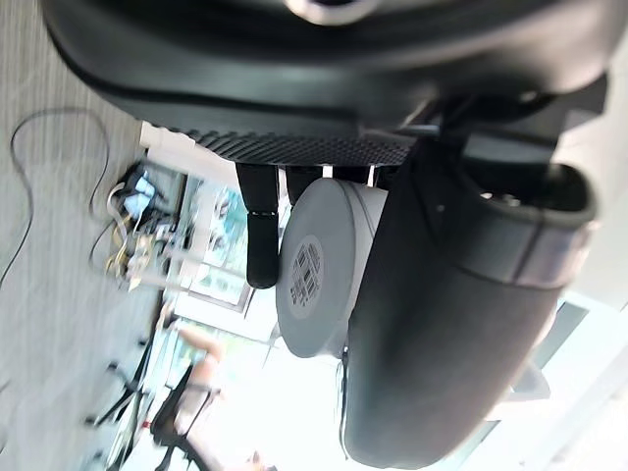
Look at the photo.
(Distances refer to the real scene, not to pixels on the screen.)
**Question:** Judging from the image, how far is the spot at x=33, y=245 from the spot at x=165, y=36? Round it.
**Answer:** 152cm.

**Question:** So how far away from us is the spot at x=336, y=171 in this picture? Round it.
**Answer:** 13cm.

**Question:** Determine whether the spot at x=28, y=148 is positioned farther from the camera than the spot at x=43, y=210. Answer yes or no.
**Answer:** No.

